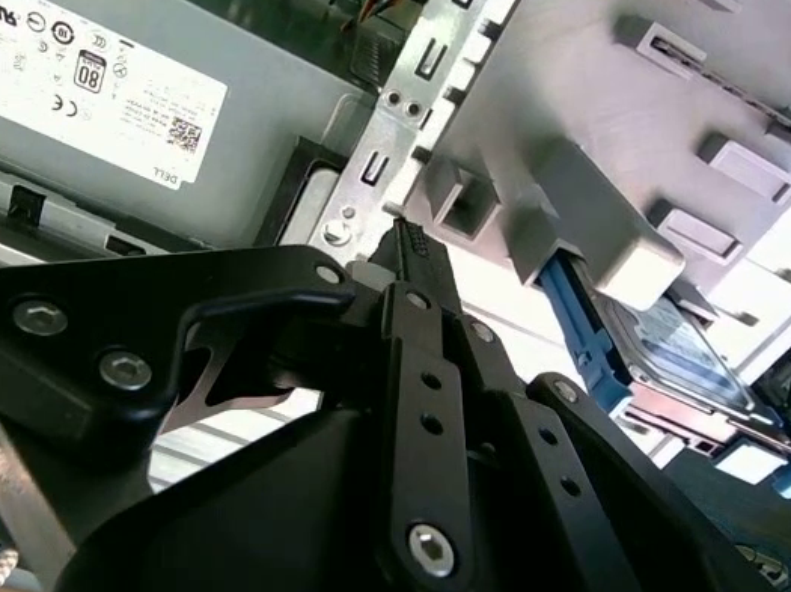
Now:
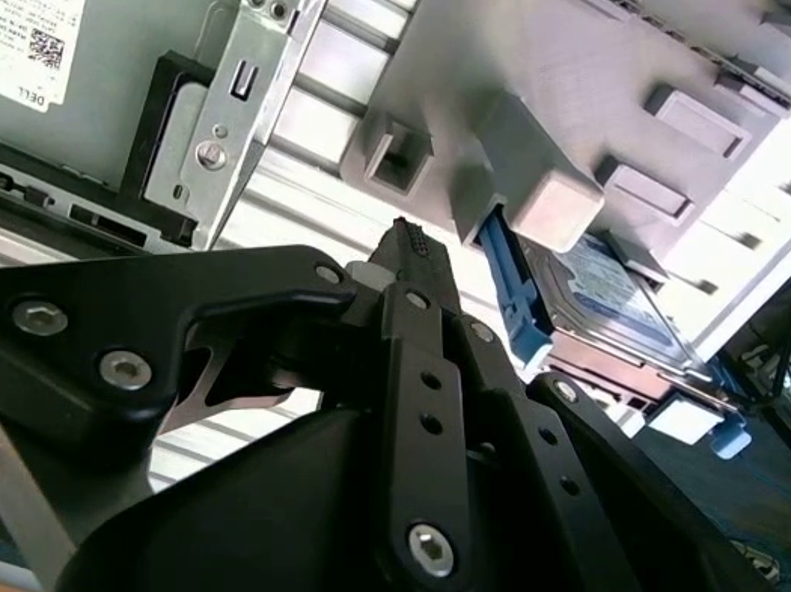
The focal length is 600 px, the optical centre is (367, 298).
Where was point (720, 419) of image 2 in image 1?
[784, 462]
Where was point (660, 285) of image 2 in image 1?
[710, 322]
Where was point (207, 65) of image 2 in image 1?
[336, 151]
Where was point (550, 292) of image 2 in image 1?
[623, 342]
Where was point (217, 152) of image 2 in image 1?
[343, 230]
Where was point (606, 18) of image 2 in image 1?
[666, 74]
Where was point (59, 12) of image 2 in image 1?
[200, 103]
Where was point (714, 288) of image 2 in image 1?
[755, 320]
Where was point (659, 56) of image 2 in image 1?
[713, 107]
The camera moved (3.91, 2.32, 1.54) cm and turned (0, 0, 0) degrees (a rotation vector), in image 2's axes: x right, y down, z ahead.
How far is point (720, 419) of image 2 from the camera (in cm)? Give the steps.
Same point in image 1: (784, 462)
Lens distortion: small
With the camera's turn undone = (784, 462) rotated by (0, 0, 0) degrees = (784, 462)
Parallax in x = 784 − 720 = 64 px
Pixels from centre = 784 − 367 = 417 px
Depth = (focal length × move right − pixels from centre × move ahead) / parallax = (600 × 3.91 − 417 × 1.54) / 64 = (2346 − 642.18) / 64 = 1703.82 / 64 = 26.6 cm
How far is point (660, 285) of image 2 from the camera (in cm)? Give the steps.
Same point in image 1: (710, 322)
Lens distortion: small
With the camera's turn undone = (710, 322) rotated by (0, 0, 0) degrees = (710, 322)
Parallax in x = 710 − 660 = 50 px
Pixels from centre = 710 − 367 = 343 px
Depth = (focal length × move right − pixels from centre × move ahead) / parallax = (600 × 3.91 − 343 × 1.54) / 50 = (2346 − 528.22) / 50 = 1817.78 / 50 = 36.4 cm
